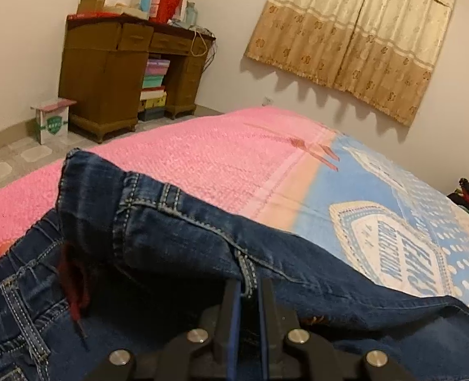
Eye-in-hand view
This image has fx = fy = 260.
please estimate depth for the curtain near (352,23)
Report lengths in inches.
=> The curtain near (352,23) sits about 58 in away.
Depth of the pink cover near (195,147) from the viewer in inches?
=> The depth is 16 in.
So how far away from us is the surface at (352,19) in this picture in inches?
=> I'd say 57 in.
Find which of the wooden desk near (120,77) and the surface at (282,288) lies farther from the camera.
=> The wooden desk near (120,77) lies farther out.
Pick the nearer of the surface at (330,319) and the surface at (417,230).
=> That's the surface at (330,319).
